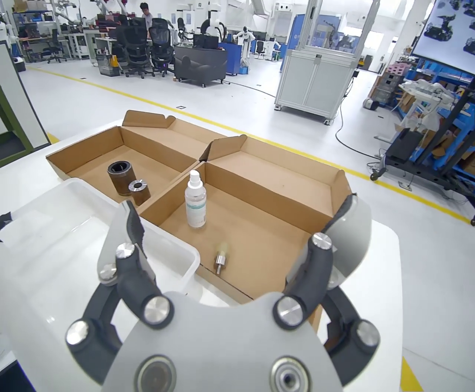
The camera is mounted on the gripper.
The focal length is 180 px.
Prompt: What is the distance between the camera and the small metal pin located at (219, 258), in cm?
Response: Approximately 32.1 cm.

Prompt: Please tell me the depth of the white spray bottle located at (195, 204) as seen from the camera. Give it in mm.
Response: Depth: 330 mm.

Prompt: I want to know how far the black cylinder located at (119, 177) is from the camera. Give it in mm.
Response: It's 391 mm away.

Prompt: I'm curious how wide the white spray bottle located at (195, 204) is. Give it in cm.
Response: Around 3.8 cm across.

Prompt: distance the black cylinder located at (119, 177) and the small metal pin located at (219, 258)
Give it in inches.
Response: Somewhere around 11.1 in.

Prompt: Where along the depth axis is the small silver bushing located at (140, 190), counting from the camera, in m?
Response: 0.379 m from the camera.

